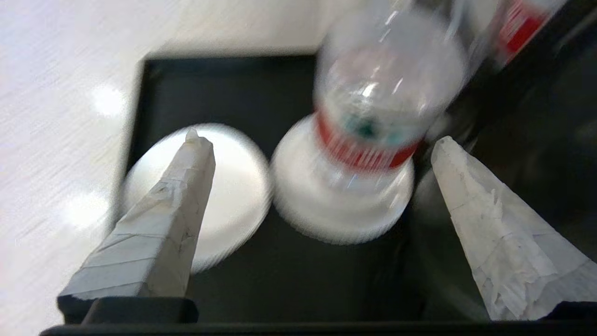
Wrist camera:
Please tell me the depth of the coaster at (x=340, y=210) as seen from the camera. about 20.9 cm
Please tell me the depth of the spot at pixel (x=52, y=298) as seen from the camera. about 19.8 cm
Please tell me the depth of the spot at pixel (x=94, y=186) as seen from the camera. about 23.1 cm
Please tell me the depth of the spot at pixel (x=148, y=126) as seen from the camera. about 25.0 cm
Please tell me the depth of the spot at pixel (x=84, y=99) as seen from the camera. about 26.5 cm
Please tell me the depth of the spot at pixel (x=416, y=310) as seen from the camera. about 19.8 cm
